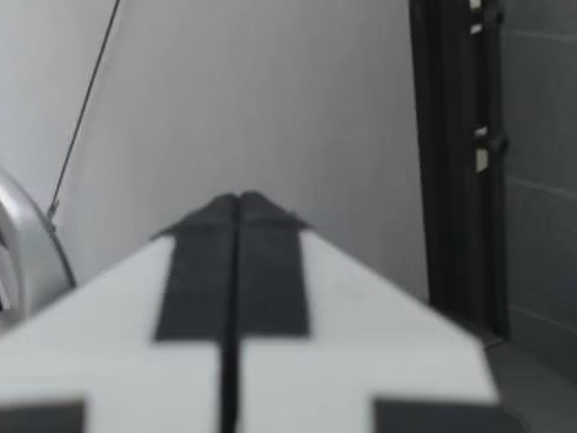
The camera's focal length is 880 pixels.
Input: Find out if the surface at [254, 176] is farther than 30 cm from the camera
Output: yes
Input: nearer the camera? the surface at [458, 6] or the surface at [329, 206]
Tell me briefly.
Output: Looks like the surface at [458, 6].
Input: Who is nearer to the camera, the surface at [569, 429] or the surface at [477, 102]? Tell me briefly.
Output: The surface at [569, 429] is in front.
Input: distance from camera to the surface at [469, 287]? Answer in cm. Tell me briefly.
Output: About 30.5 cm.
